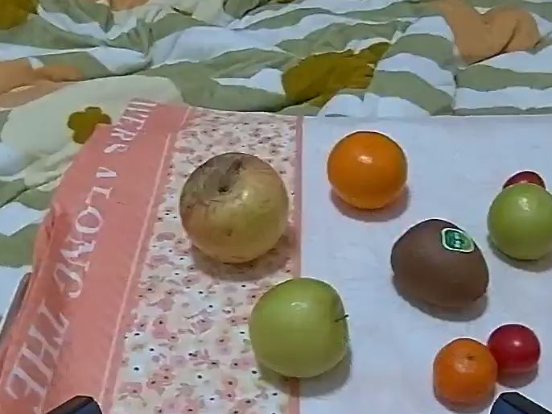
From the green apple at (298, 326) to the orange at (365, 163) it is 0.151 meters.
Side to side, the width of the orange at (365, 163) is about 0.056 meters.
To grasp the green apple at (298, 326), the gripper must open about 0.053 meters.
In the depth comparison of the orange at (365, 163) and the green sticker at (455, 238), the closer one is the green sticker.
